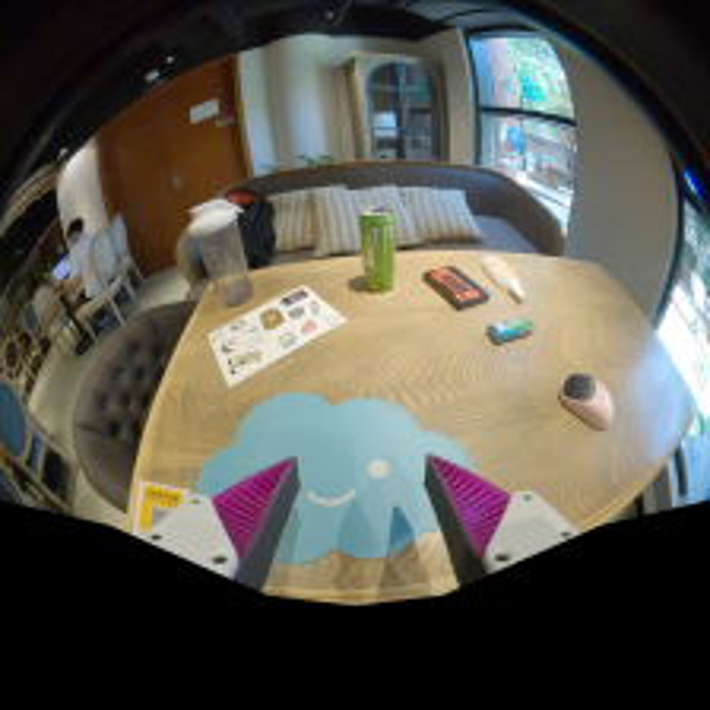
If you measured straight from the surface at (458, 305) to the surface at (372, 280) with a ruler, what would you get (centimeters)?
16.1 centimeters.
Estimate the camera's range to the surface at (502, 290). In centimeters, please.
49.5 centimeters.
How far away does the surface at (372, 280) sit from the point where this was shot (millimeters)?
495 millimeters.
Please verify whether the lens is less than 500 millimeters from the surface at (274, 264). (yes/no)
No.
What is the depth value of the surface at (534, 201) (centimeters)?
102.0 centimeters.
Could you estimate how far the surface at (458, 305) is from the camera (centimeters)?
45.5 centimeters.
